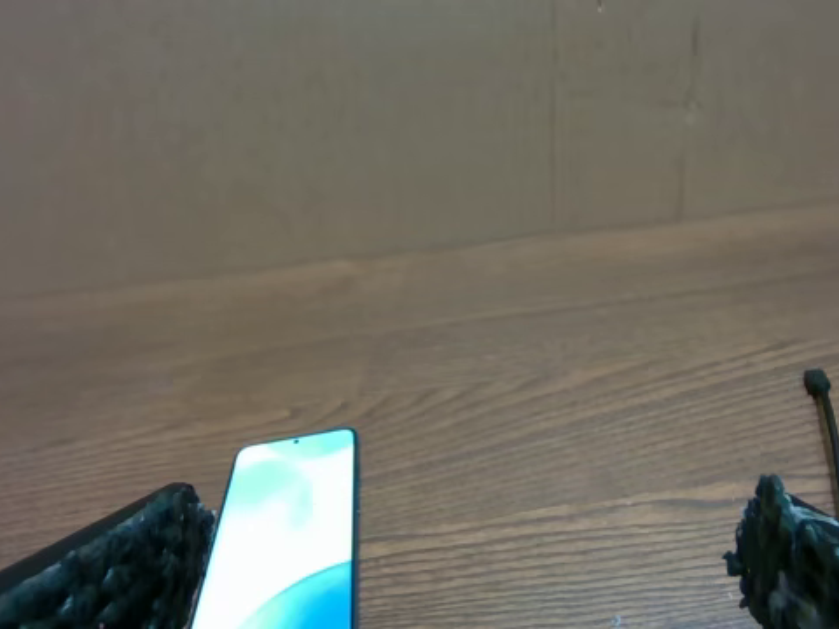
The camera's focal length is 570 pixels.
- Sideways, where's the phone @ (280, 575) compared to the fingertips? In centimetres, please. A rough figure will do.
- 10cm to the left
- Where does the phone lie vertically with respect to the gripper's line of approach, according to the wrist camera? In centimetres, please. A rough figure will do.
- 16cm down
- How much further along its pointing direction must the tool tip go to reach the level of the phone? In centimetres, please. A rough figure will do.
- 12cm
